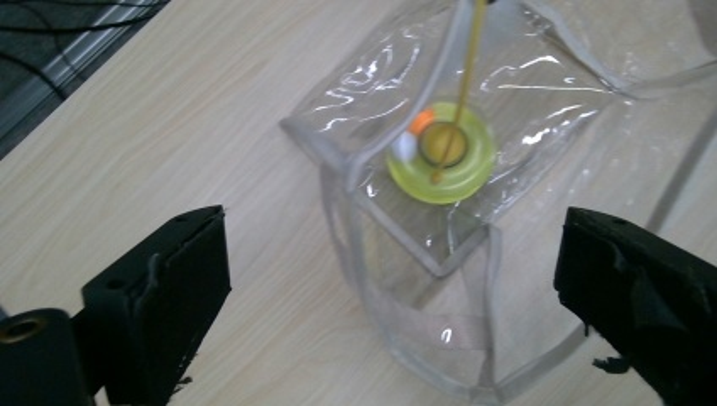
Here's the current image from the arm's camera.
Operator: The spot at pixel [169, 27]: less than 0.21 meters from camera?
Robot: Nope.
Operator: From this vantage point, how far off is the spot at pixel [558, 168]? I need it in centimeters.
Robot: 33.9 centimeters.
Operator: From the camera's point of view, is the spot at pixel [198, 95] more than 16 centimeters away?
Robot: Yep.
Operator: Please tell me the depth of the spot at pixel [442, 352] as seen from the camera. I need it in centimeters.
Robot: 32.8 centimeters.
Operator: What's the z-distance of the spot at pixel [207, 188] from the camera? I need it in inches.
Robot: 13.8 inches.
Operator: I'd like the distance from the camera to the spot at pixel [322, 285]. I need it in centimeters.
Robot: 33.8 centimeters.
